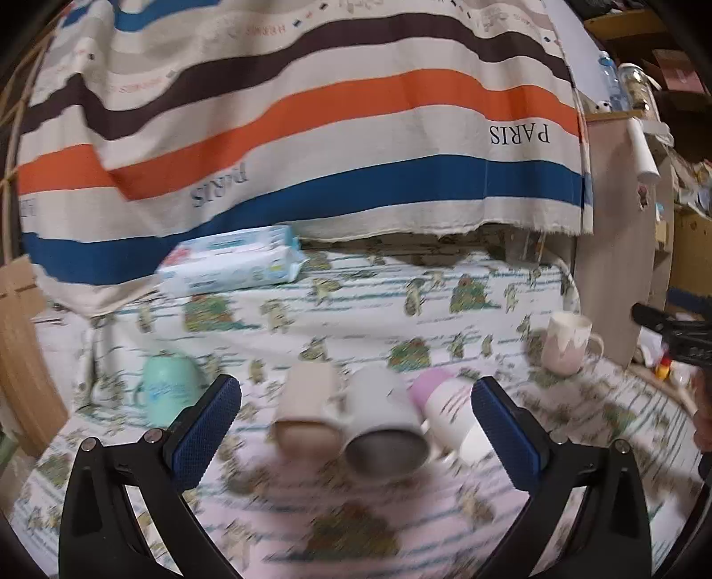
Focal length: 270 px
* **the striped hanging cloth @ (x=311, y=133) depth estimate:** 34 cm
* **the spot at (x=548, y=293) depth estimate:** 46 cm
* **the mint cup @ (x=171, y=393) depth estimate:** 27 cm
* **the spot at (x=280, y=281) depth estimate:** 35 cm
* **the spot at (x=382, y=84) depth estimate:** 31 cm
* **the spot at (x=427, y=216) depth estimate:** 36 cm
